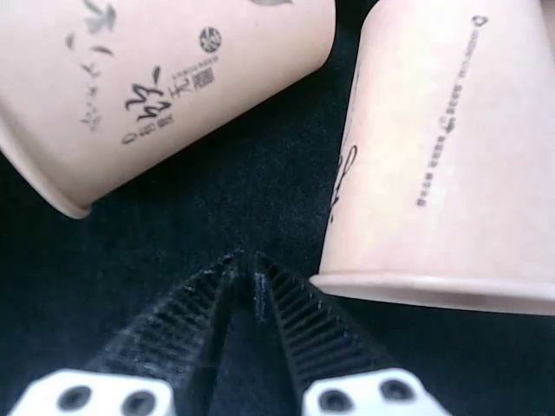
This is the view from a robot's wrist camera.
In camera coordinates, pixel (146, 252) has a depth of 13.8 centimeters.
In camera coordinates, pixel (113, 389) has a depth of 7.3 centimeters.
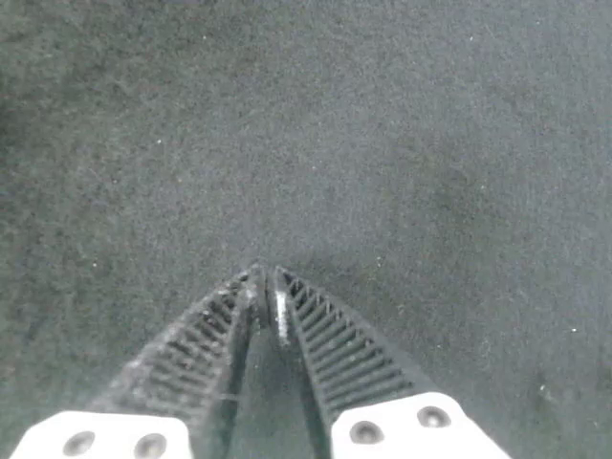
In camera coordinates, pixel (543, 89) has a depth of 22.4 centimeters.
In camera coordinates, pixel (422, 125) has a depth of 19.2 centimeters.
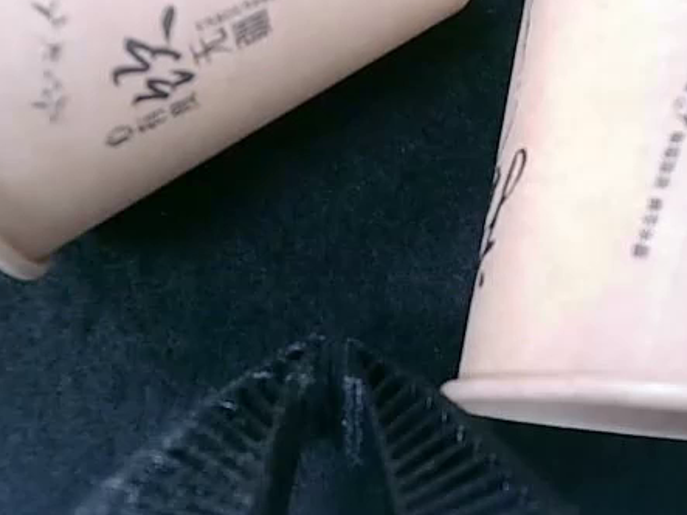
In camera coordinates, pixel (244, 154) has a depth of 14.6 centimeters.
In camera coordinates, pixel (31, 19) has a depth of 8.8 centimeters.
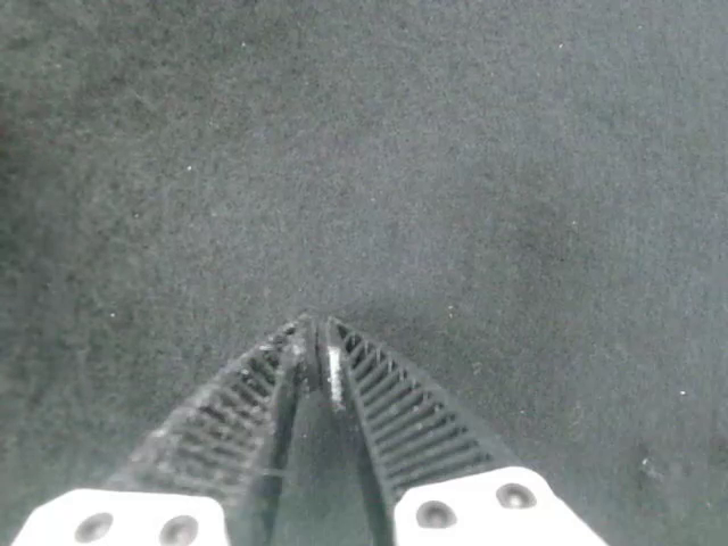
In camera coordinates, pixel (200, 470) has a depth of 8.5 centimeters.
In camera coordinates, pixel (218, 209) has a depth of 15.1 centimeters.
